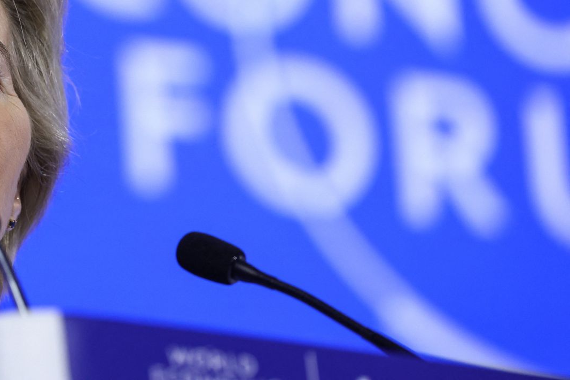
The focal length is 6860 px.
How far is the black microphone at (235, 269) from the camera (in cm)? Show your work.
Opposite edges: (176, 258), (418, 356)
Real size across the line of sight ~ 13.0 cm
Size in the image = sqrt((418 - 176)**2 + (356 - 258)**2) = 261 px
Depth = focal length * real size / size in the image = 6860 * 13.0 / 261 = 341.7 cm
